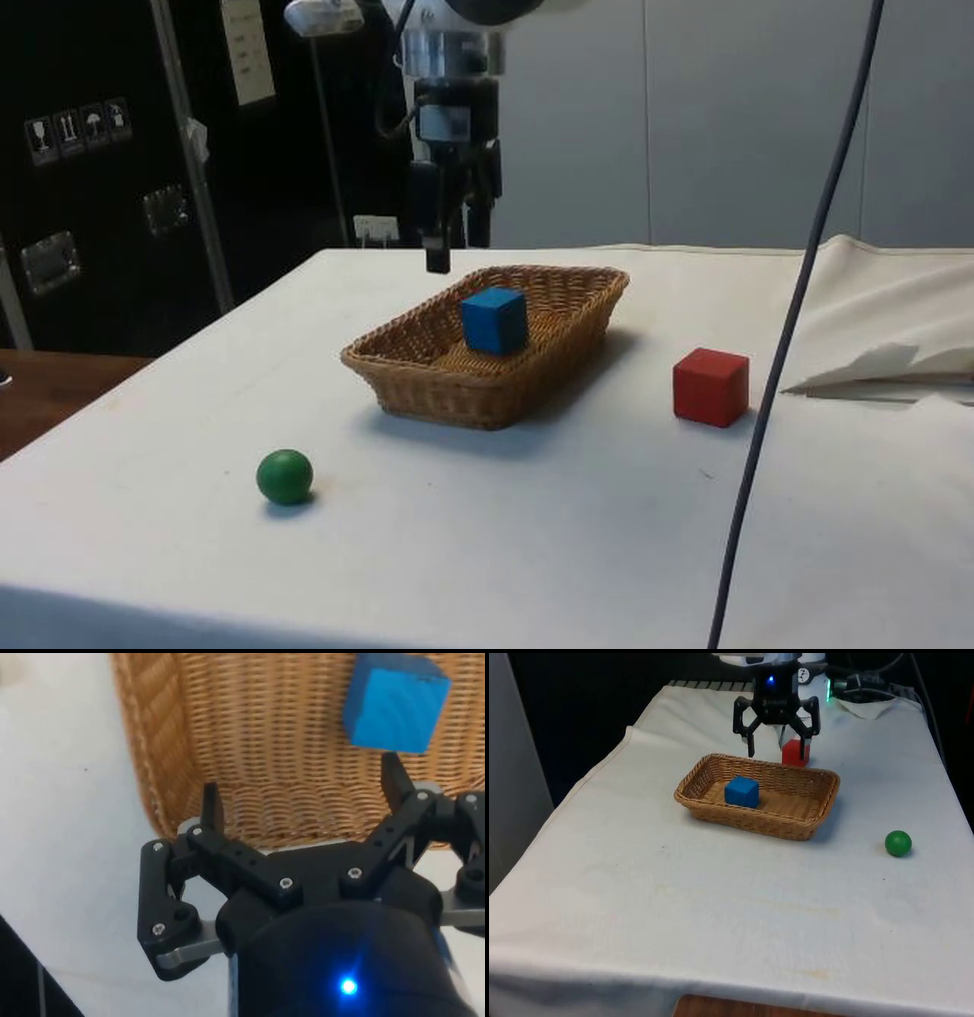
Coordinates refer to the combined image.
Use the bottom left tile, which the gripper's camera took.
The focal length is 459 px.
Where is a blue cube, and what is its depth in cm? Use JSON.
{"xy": [395, 705], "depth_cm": 28.2}
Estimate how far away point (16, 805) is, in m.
0.43
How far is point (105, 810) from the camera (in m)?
0.42
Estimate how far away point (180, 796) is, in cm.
36.3
